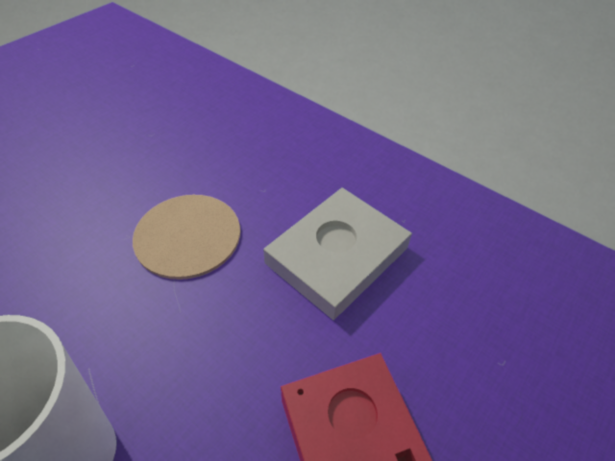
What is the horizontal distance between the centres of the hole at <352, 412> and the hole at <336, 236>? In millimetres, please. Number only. 137
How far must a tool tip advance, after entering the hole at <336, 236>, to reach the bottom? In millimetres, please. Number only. 7
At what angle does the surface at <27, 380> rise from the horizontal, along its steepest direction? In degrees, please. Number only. 84
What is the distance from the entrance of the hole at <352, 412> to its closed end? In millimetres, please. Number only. 5
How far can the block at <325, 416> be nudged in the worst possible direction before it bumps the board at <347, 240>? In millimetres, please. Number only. 43
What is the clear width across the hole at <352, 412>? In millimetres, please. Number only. 29
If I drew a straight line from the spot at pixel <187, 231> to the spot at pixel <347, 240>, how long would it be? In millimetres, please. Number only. 132
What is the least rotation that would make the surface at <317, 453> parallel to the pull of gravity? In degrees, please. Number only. 90
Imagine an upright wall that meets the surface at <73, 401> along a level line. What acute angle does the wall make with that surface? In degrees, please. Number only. 6
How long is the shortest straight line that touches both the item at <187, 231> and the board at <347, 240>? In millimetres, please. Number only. 28
